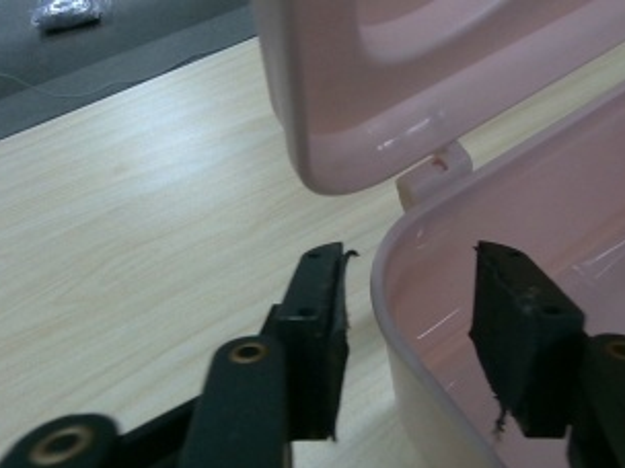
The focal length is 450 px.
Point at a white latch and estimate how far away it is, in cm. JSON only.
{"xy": [447, 167], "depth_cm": 10.9}
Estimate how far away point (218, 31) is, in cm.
147.0
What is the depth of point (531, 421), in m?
0.074
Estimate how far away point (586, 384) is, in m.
0.064
